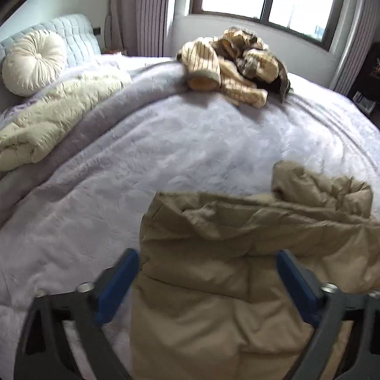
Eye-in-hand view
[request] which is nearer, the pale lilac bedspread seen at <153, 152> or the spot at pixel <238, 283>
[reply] The spot at pixel <238, 283>.
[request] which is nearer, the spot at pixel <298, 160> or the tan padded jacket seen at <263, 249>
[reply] The tan padded jacket seen at <263, 249>.
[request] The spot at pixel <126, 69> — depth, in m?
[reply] 0.718 m.
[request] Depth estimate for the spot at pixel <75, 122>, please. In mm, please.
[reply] 331 mm.
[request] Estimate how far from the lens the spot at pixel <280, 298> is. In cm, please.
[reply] 17.5 cm.
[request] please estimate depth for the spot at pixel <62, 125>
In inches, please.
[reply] 11.8 in.
